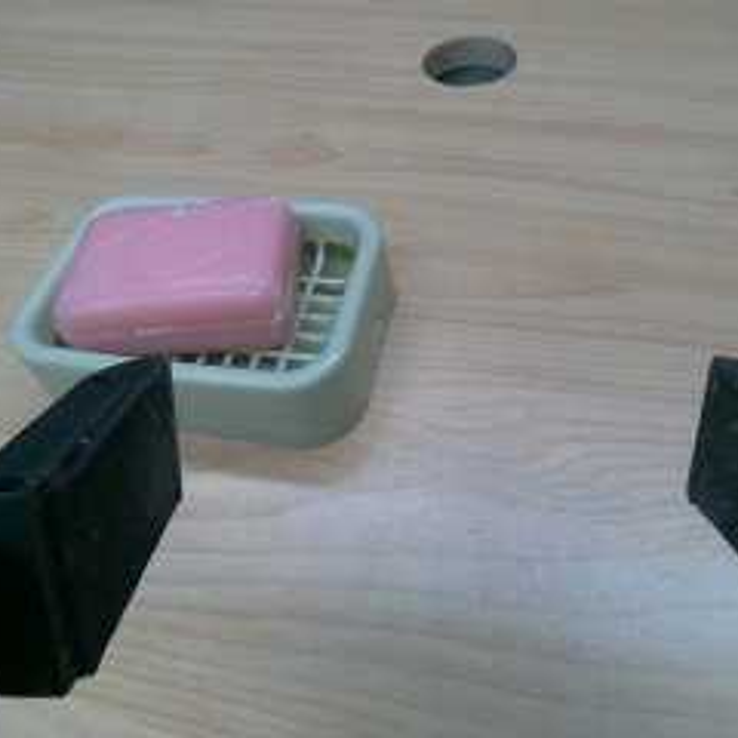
How long is the pink soap bar, measured along its longest visible side?
Options: 5.1 cm | 7.7 cm | 3.4 cm
Answer:
7.7 cm
